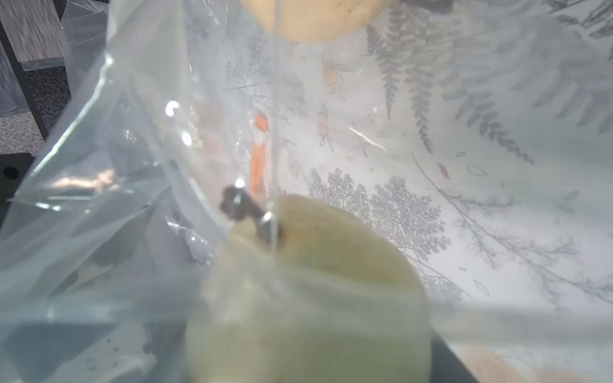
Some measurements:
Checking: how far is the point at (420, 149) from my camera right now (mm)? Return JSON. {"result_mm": 157}
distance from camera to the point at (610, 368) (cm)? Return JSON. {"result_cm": 12.8}
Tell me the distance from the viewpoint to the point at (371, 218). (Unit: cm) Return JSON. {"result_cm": 20.4}
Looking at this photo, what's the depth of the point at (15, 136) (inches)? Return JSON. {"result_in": 21.1}
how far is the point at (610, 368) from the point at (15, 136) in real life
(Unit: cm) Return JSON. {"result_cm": 78.0}
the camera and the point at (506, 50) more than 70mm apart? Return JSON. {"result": true}
